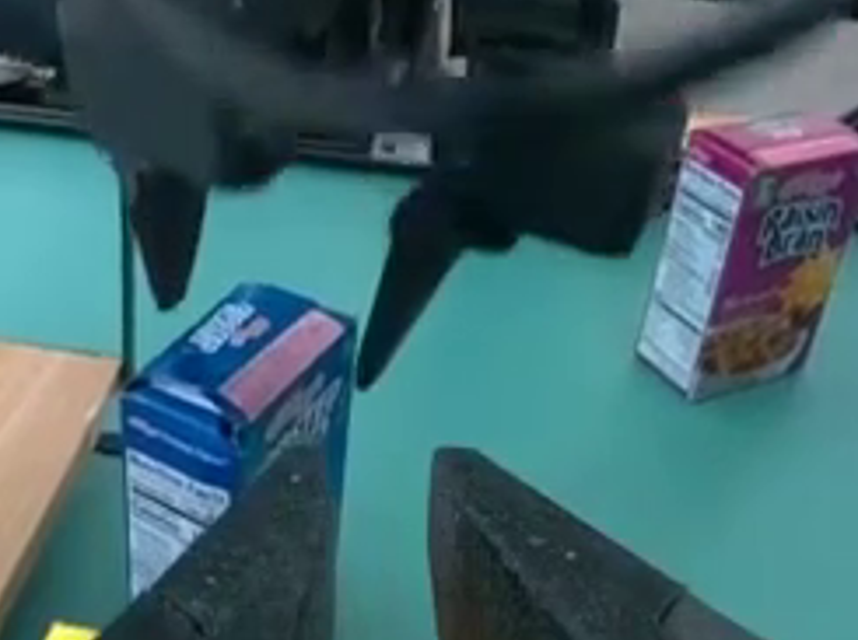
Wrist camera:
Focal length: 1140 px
Using the blue box at <243, 393> as the baseline, is the pink Raisin Bran cereal box at <772, 183> closer to the camera or farther from it?

Farther

Direction check: does moving the blue box at <243, 393> to the pink Raisin Bran cereal box at <772, 183> mean going left or right in the image?

Right

Is the pink Raisin Bran cereal box at <772, 183> broader than 20 centimetres?

Nope

Compared with the blue box at <243, 393>, is the pink Raisin Bran cereal box at <772, 183> down or up in the picture?

Up

